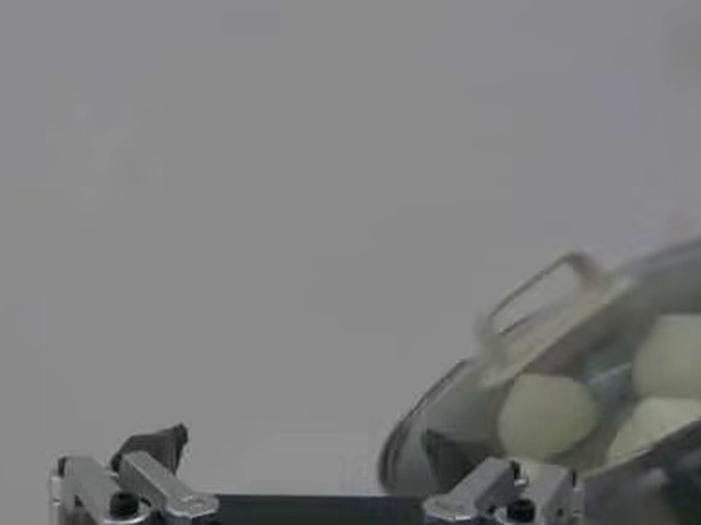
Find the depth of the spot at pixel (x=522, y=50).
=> 73.7 centimetres
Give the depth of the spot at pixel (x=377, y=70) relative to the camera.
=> 71.6 centimetres
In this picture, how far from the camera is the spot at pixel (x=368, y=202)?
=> 69.9 centimetres
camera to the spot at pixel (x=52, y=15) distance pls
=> 65.2 centimetres
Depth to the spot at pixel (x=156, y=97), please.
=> 67.3 centimetres
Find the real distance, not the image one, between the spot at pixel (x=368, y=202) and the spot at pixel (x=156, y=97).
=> 26.9 centimetres
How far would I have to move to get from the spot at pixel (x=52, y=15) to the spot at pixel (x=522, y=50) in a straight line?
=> 53.9 centimetres
